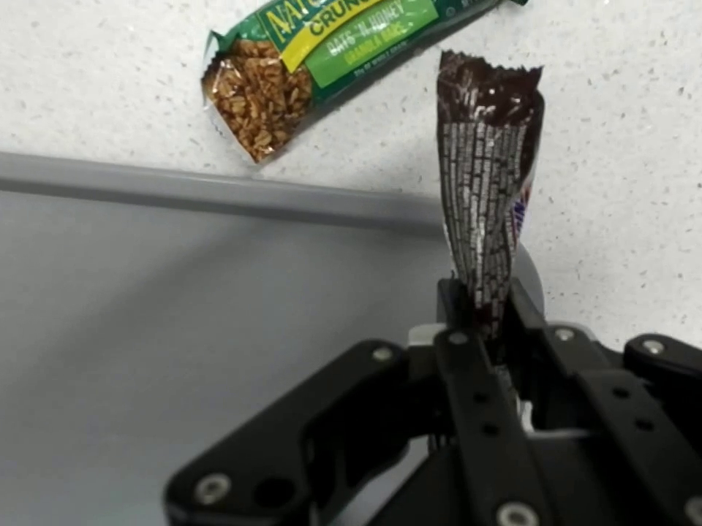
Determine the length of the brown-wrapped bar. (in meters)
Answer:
0.073
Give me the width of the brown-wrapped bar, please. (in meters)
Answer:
0.023
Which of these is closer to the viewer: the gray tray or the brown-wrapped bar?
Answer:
brown-wrapped bar
